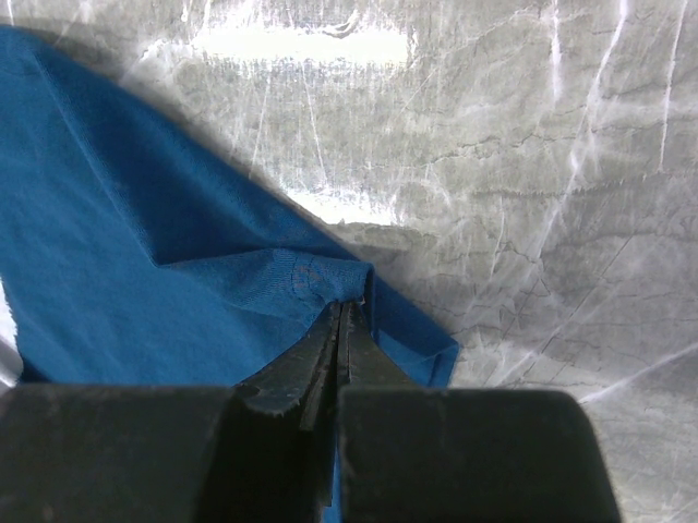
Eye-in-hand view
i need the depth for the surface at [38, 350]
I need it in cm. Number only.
26.6

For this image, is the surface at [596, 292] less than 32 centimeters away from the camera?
yes

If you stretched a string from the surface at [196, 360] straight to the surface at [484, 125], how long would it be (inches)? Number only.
6.5

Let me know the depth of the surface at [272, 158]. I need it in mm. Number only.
154

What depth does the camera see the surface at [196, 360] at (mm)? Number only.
206

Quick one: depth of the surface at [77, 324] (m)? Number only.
0.237

